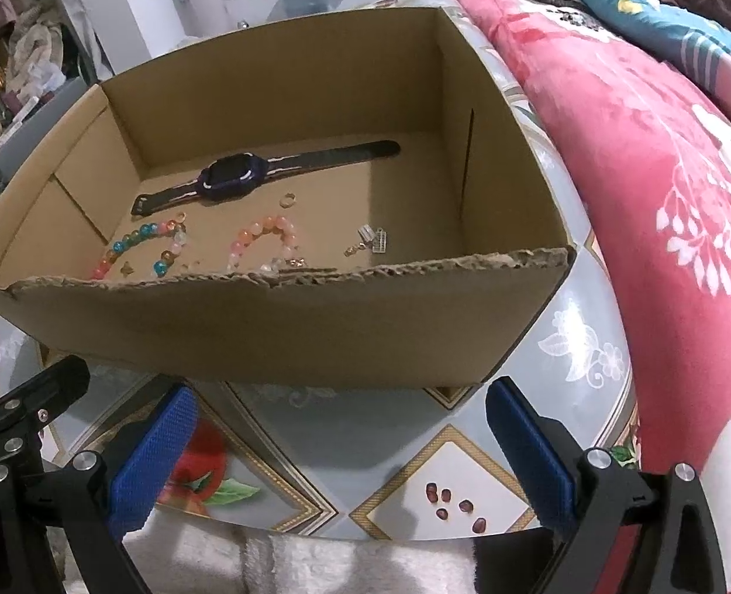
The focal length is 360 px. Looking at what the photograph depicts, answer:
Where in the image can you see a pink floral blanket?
[664, 145]

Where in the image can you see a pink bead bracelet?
[263,238]

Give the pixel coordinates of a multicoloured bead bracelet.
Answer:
(138, 244)

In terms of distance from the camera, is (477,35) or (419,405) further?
(477,35)

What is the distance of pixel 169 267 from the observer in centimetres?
23.2

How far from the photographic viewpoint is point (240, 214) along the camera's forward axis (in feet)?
0.825

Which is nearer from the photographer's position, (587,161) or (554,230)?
(554,230)

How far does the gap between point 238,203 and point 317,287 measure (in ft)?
0.657

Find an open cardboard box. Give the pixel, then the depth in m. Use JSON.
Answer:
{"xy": [249, 325], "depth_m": 0.113}

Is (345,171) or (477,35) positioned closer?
(345,171)

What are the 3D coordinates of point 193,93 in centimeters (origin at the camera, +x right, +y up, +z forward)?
(-14.1, 17.1, 24.2)

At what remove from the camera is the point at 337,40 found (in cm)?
21.2

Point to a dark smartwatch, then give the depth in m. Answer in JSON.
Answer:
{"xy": [238, 172], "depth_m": 0.256}

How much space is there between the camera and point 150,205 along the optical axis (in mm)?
266

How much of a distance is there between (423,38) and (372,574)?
337mm

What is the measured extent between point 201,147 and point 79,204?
0.126 meters

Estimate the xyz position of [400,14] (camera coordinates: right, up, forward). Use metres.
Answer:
(0.028, 0.194, 0.192)

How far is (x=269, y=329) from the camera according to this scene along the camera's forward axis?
0.116m

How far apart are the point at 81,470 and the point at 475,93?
0.679ft

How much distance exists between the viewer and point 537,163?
93mm

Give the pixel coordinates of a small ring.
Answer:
(288, 200)

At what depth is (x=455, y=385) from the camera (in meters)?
0.174

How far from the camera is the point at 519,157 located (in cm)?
10.8
